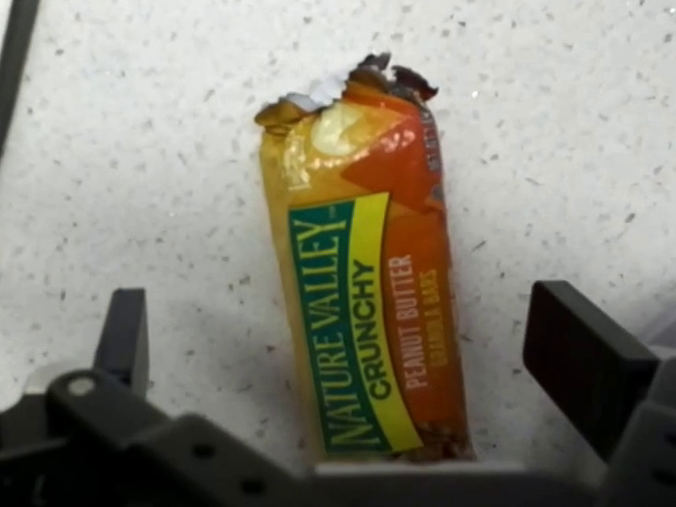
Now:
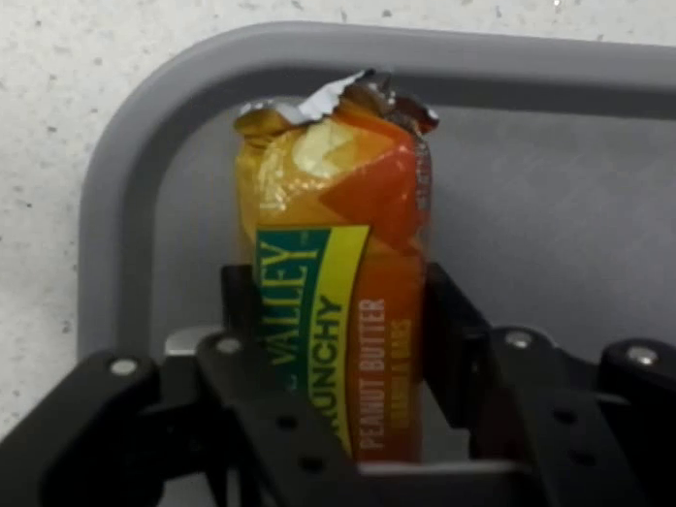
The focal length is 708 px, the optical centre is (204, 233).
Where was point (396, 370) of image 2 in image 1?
moved
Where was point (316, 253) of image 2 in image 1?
moved
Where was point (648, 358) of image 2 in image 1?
on the gripper
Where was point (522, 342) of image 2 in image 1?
on the gripper
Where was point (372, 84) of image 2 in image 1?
moved
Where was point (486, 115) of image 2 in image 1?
out of view
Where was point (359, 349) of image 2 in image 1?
moved
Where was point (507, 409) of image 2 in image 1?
on the gripper
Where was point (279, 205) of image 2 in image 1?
moved
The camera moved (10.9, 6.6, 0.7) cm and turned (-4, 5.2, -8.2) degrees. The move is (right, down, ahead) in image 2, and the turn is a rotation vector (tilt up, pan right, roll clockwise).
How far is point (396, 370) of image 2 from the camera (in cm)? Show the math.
Same point in image 1: it moved, so can't triangulate
Depth by eye ≈ 15.3 cm
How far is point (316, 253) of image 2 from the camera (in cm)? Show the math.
Same point in image 1: it moved, so can't triangulate
Depth by eye ≈ 14.7 cm
